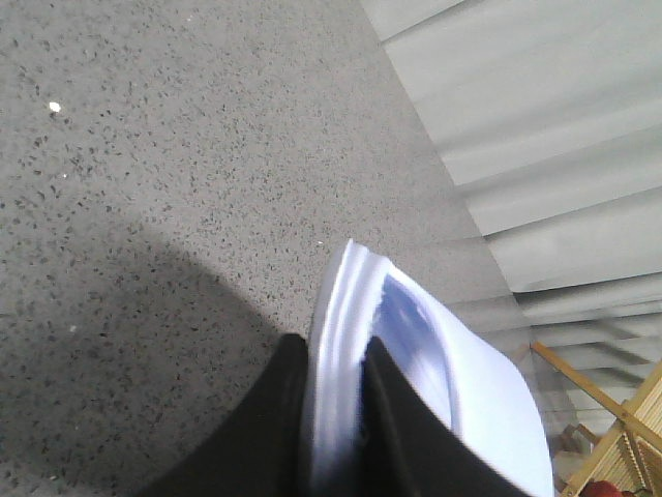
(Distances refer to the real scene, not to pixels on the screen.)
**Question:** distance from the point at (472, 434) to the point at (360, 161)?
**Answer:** 344 mm

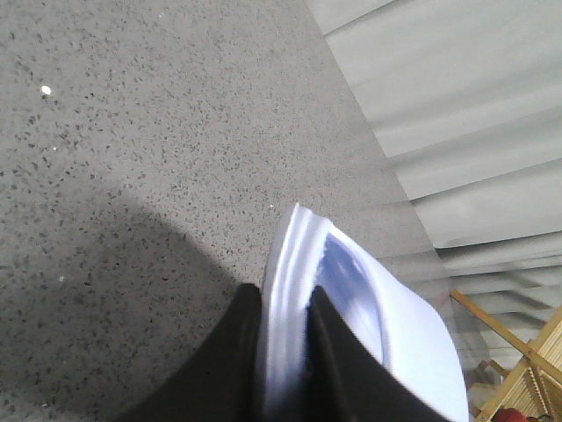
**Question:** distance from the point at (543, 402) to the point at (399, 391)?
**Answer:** 1199 mm

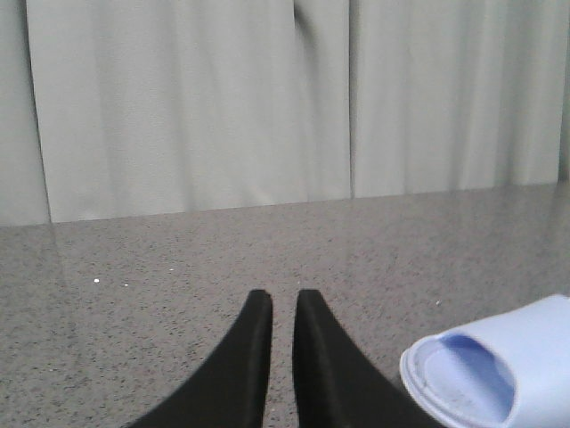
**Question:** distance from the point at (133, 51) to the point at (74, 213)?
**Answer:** 232 mm

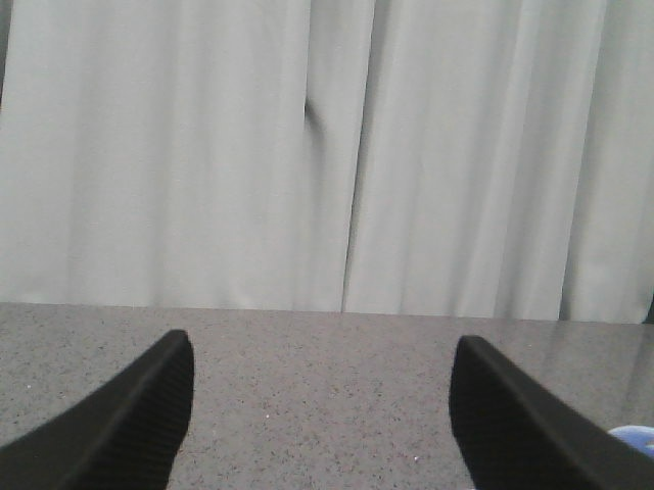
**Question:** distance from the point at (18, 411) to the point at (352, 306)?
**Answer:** 438 mm

